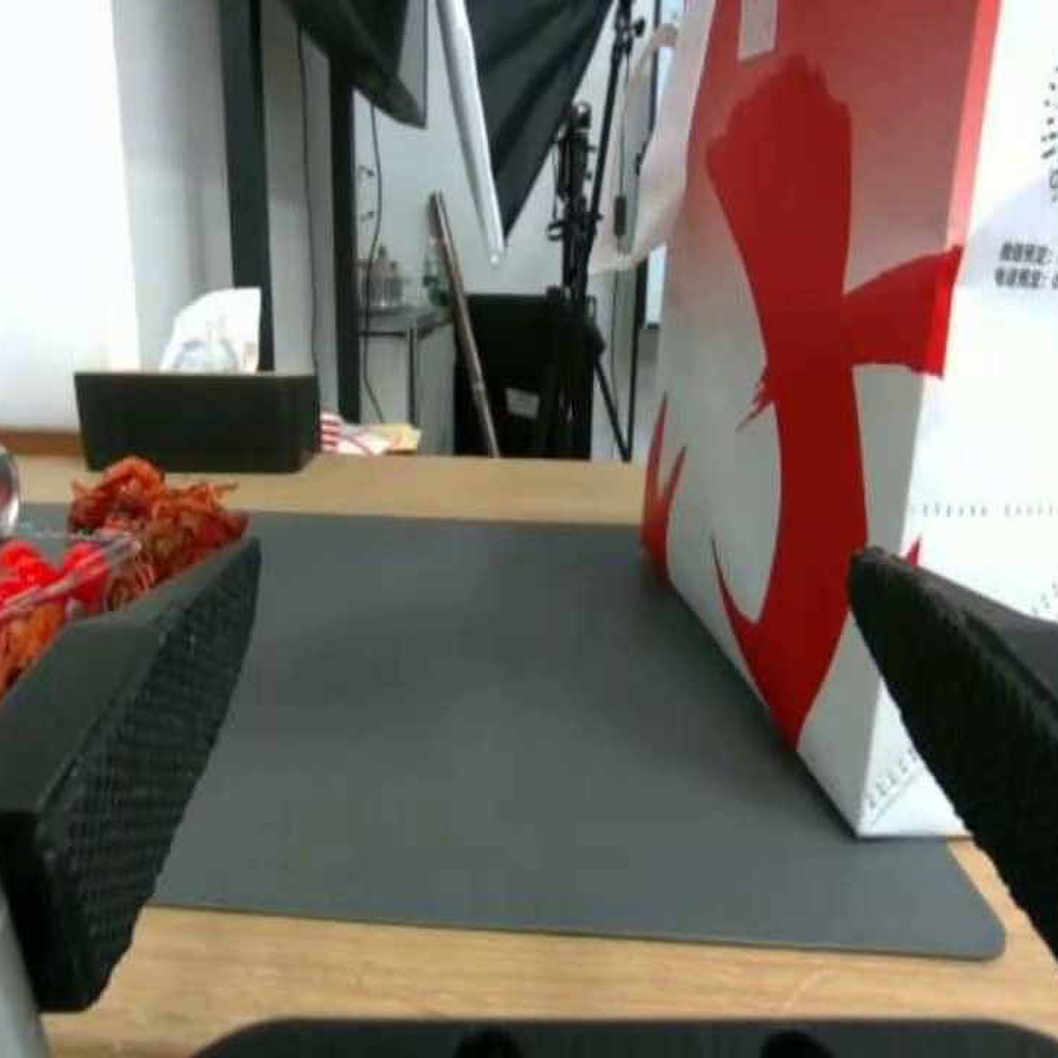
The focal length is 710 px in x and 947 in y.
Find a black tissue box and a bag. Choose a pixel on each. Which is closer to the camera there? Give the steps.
Black tissue box: at (196, 423), depth ≈ 74.4 cm
Bag: at (926, 340), depth ≈ 22.5 cm
Comparison: 22.5 < 74.4
Closer to the camera: bag
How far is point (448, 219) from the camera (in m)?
2.79
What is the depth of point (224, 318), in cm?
77.1
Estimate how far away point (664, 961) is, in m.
0.22
